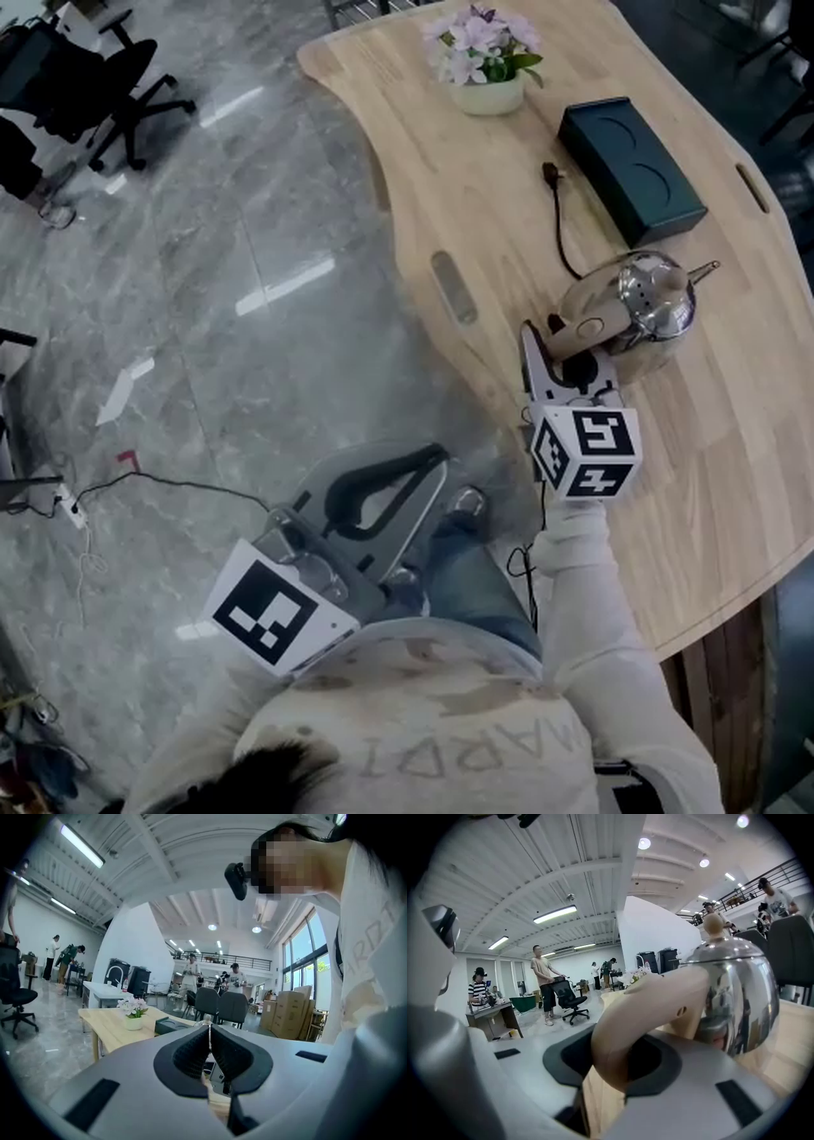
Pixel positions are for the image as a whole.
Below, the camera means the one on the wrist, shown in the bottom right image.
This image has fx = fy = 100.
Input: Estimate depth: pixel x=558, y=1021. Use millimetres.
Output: 2039 mm.
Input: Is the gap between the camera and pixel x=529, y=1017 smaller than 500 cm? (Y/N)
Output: Y.
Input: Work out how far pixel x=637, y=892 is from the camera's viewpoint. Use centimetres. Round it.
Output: 505 cm.
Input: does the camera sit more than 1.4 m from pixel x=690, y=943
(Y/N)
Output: Y.
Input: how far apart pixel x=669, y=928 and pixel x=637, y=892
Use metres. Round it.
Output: 4.24 m.
